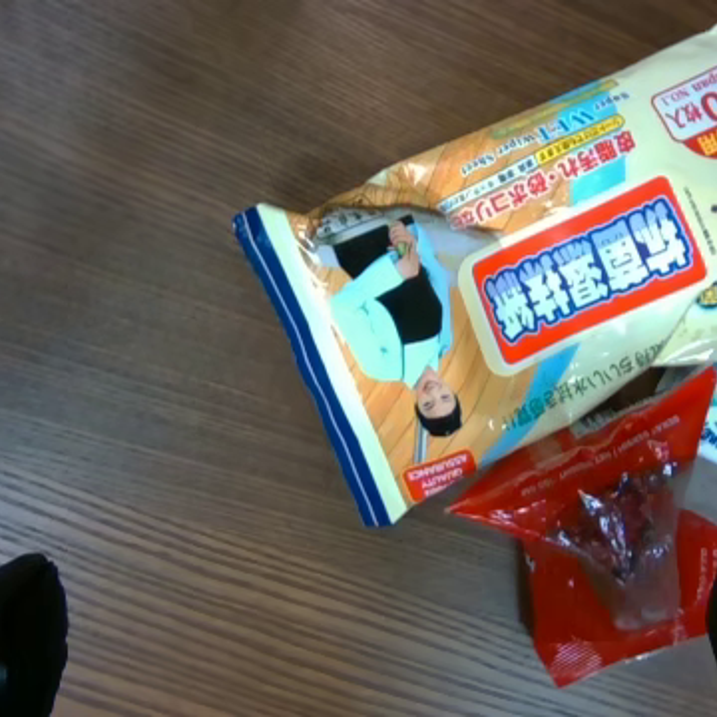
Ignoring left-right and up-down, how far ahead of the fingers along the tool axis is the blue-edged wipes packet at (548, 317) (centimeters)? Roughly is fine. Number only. 16
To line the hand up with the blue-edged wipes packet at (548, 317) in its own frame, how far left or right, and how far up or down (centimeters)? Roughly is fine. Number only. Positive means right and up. [6, -2]
